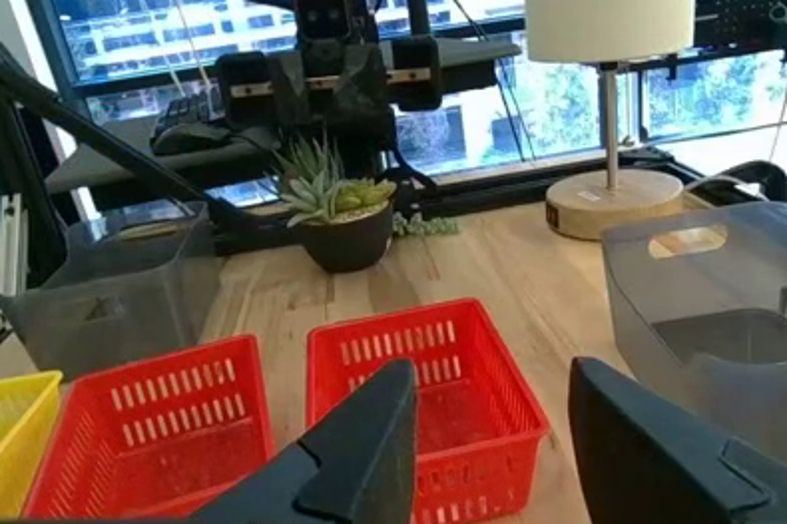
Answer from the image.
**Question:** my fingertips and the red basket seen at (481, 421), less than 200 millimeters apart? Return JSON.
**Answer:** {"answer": false}

